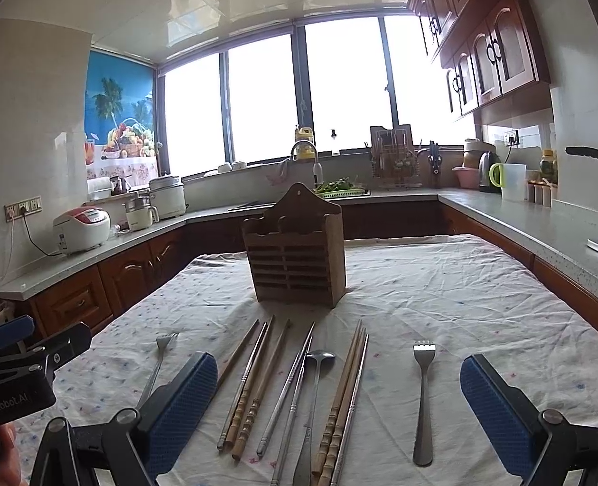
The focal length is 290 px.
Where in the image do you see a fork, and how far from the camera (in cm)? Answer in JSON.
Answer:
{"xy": [424, 400], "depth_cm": 21.4}

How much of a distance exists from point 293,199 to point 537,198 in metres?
1.009

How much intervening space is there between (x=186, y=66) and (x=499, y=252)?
2.830 m

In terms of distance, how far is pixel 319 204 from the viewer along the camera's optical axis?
1.544ft

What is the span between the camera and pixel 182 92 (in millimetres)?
2295

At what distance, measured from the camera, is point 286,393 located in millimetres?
259

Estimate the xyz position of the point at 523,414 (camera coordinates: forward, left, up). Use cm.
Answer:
(5.2, -6.0, -4.6)

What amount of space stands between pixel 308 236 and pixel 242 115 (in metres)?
2.174

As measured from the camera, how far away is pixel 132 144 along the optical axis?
2047mm

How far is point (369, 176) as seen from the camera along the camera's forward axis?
73.79 inches

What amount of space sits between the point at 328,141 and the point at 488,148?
114.0cm

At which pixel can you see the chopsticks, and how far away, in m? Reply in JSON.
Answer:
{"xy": [248, 388], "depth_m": 0.267}

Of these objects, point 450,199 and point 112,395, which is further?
point 450,199

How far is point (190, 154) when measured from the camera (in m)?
2.420

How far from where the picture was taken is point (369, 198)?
142.1cm

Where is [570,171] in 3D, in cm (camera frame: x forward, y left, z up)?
(59.8, -82.8, 25.7)

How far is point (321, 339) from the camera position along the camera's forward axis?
13.76 inches

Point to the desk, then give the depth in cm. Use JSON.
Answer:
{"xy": [521, 305], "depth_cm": 32.2}

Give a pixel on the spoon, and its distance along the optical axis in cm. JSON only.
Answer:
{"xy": [312, 412], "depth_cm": 22.7}

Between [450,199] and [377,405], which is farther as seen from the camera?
[450,199]

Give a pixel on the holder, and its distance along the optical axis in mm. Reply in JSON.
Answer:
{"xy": [295, 251], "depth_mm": 436}
